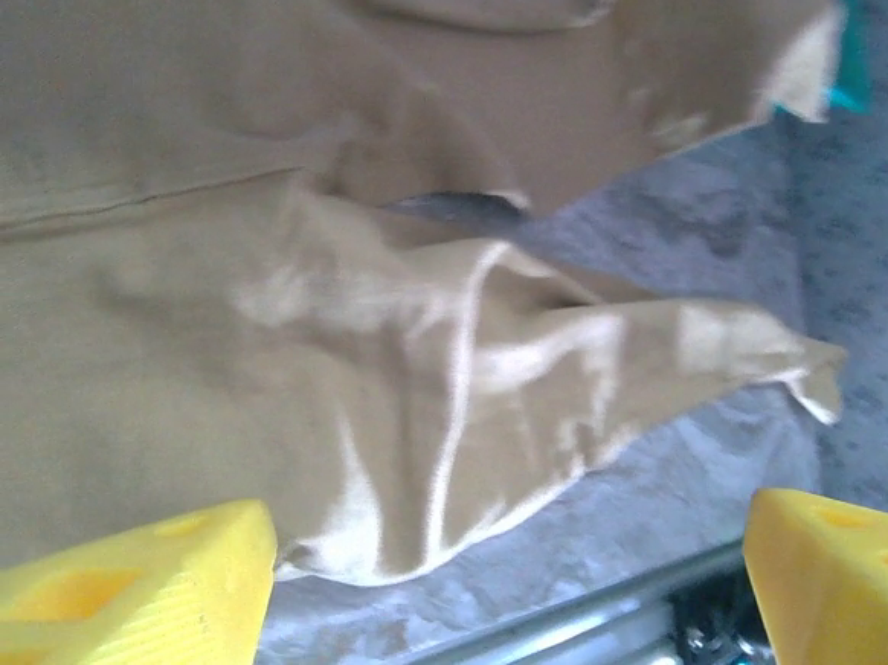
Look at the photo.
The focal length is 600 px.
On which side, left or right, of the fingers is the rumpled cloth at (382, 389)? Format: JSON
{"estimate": "left"}
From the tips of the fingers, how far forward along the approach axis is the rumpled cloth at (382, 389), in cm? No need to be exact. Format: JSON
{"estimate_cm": 19}
